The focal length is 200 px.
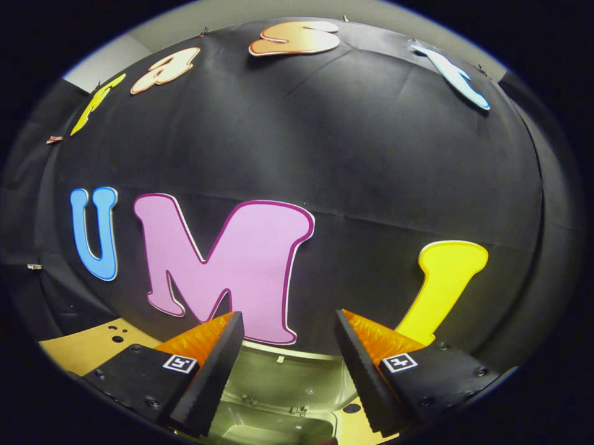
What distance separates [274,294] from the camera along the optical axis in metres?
0.293

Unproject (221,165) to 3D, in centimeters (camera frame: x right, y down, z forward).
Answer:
(-11.3, -9.8, 27.4)

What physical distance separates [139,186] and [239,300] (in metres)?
0.321

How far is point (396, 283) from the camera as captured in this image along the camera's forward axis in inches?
10.42

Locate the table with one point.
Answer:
(85, 345)

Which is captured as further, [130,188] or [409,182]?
[130,188]

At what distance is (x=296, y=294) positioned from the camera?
11.45 inches

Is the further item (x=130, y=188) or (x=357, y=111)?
(x=130, y=188)

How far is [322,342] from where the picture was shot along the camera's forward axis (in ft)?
0.999

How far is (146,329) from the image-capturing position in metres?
0.417

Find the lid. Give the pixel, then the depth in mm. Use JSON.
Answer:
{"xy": [288, 370], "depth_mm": 131}

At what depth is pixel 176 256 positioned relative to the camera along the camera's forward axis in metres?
0.305

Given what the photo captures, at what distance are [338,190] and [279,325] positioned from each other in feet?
0.894

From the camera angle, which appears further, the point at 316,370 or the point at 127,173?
the point at 127,173

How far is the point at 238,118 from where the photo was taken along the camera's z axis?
0.260 m

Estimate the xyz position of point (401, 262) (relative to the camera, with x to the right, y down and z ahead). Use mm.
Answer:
(155, 65, 259)

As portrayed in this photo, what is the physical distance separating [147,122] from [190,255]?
34.1cm

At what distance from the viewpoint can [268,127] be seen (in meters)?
0.258

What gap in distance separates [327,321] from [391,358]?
0.261 m
